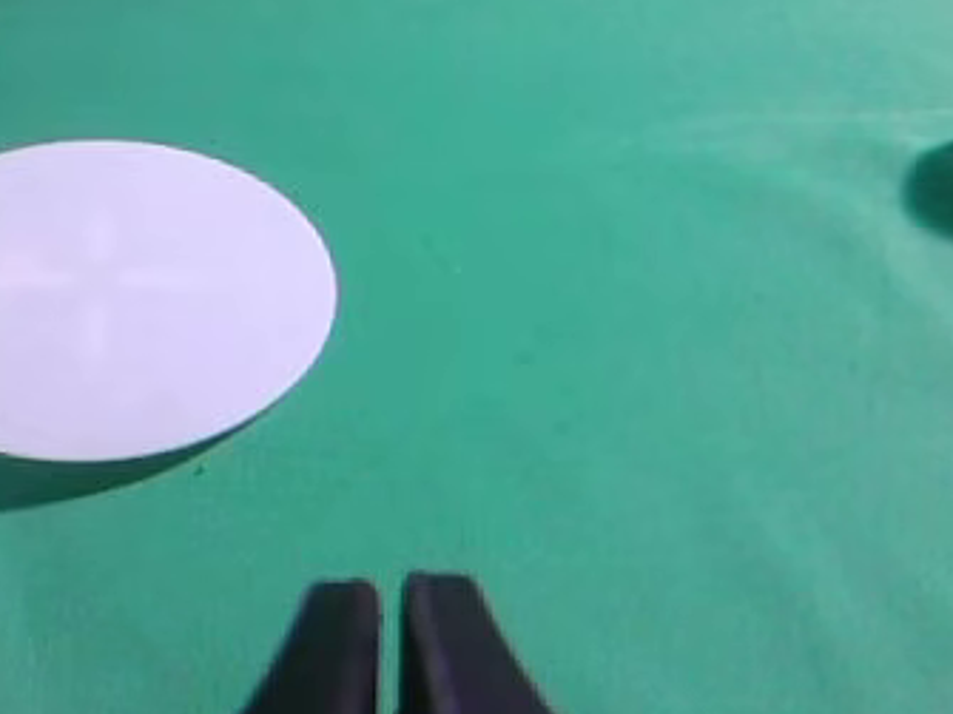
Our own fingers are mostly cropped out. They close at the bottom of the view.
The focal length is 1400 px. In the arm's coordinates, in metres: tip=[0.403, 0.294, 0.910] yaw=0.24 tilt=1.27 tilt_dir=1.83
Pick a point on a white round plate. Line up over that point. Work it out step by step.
White round plate: at (69, 300)
Going straight down, the gripper lands: below the picture
Offset right in the picture ≈ -0.084 m
Offset up in the picture ≈ 0.199 m
Picture right, in the arm's axes = (cos(yaw), sin(yaw)) = (cos(0.24), sin(0.24)) = (0.971, 0.238)
Picture up, in the arm's axes = (-sin(yaw), cos(yaw)) = (-0.238, 0.971)
Move = offset right × picture right + offset up × picture up = -0.084 × (0.971, 0.238) + 0.199 × (-0.238, 0.971) = (-0.129, 0.173) m
Target = tip + move = (0.403, 0.294) + (-0.129, 0.173) = (0.274, 0.467) m
Length of the move = √((-0.129)² + 0.173²) = 0.216 m
Lined up already (within 0.02 m)? 0.216 ≥ 0.02, so no
